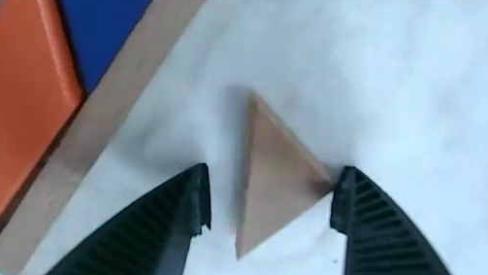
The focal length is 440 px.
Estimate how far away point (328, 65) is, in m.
0.107
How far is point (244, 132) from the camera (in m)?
0.114
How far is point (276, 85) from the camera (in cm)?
10.9
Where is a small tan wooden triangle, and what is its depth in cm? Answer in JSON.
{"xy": [286, 180], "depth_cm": 11.6}
